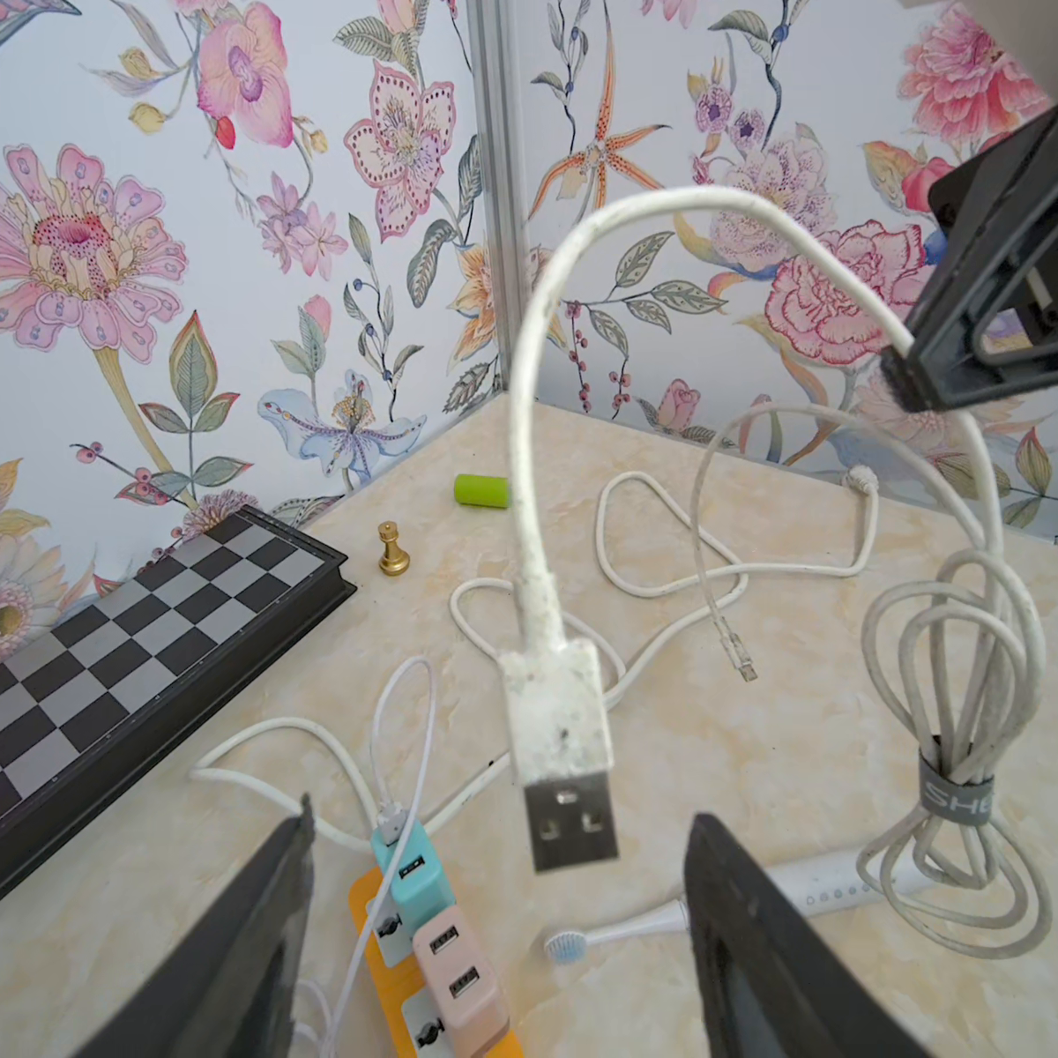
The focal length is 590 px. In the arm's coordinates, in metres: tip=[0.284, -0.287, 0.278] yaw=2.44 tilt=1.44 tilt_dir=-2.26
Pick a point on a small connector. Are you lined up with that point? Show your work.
Small connector: pixel (572, 821)
Going straight down, the gripper lands at: (503, 851)
Offset right in the picture ≈ 0.011 m
Offset up in the picture ≈ -0.010 m (measured parallel to the ground, though from here the point appears above the landing spot)
Picture right, in the arm's axes = (cos(yaw), sin(yaw)) = (cos(2.44), sin(2.44)) = (-0.764, 0.645)
Picture up, in the arm's axes = (-sin(yaw), cos(yaw)) = (-0.645, -0.764)
Move = offset right · picture right + offset up · picture up = 0.011 · (-0.764, 0.645) + (-0.010) · (-0.645, -0.764) = (-0.002, 0.015) m
Target = tip + move = (0.284, -0.287) + (-0.002, 0.015) = (0.282, -0.272) m
Distance to move = √((-0.002)² + 0.015²) = 0.015 m
Lined up (within 0.02 m)? 0.015 < 0.02, so yes
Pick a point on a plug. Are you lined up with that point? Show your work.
Plug: pixel (454, 964)
Going straight down, the gripper lands at: (503, 851)
Offset right in the picture ≈ -0.039 m
Offset up in the picture ≈ 0.056 m (measured parallel to the ground, though from here the point appears below the landing spot)
Picture right, in the arm's axes = (cos(yaw), sin(yaw)) = (cos(2.44), sin(2.44)) = (-0.764, 0.645)
Picture up, in the arm's axes = (-sin(yaw), cos(yaw)) = (-0.645, -0.764)
Move = offset right · picture right + offset up · picture up = -0.039 · (-0.764, 0.645) + 0.056 · (-0.645, -0.764) = (-0.006, -0.068) m
Target = tip + move = (0.284, -0.287) + (-0.006, -0.068) = (0.278, -0.355) m
Distance to move = √((-0.006)² + (-0.068)²) = 0.068 m
Lined up (within 0.02 m)? 0.068 ≥ 0.02, so no
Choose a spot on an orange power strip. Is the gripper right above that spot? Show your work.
Orange power strip: pixel (407, 1004)
Going straight down, the gripper lands at: (503, 851)
Offset right in the picture ≈ -0.067 m
Offset up in the picture ≈ 0.057 m (measured parallel to the ground, though from here the point appears below the landing spot)
Picture right, in the arm's axes = (cos(yaw), sin(yaw)) = (cos(2.44), sin(2.44)) = (-0.764, 0.645)
Picture up, in the arm's axes = (-sin(yaw), cos(yaw)) = (-0.645, -0.764)
Move = offset right · picture right + offset up · picture up = -0.067 · (-0.764, 0.645) + 0.057 · (-0.645, -0.764) = (0.014, -0.087) m
Target = tip + move = (0.284, -0.287) + (0.014, -0.087) = (0.298, -0.374) m
Distance to move = √(0.014² + (-0.087)²) = 0.088 m
Lined up (within 0.02 m)? 0.088 ≥ 0.02, so no
